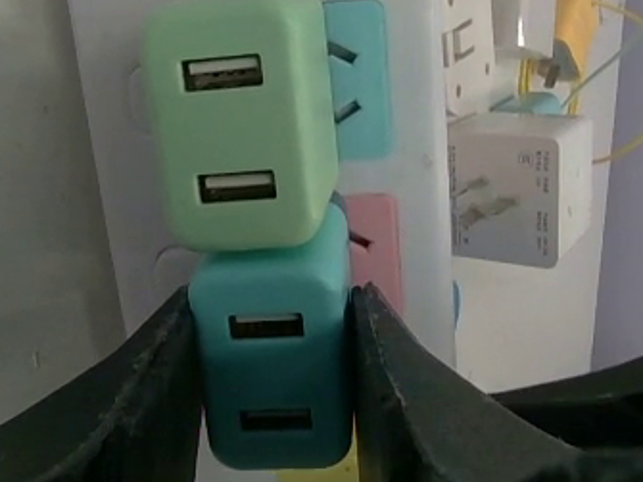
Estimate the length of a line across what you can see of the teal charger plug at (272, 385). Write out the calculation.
Actual span: about 4.0 cm
Opposite edges: (268, 250), (275, 467)
Apparent span = sqrt((275 - 268)^2 + (467 - 250)^2) = 217 px
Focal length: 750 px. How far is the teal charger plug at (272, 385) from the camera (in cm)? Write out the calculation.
Distance from the camera = focal length * actual span / apparent span = 750 * 4.0 / 217 = 13.8 cm
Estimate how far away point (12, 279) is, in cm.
16.5
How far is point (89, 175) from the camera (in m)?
0.181
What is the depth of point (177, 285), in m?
0.175
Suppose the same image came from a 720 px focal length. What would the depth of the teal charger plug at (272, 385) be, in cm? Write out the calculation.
Distance from the camera = focal length * actual span / apparent span = 720 * 4.0 / 217 = 13.3 cm
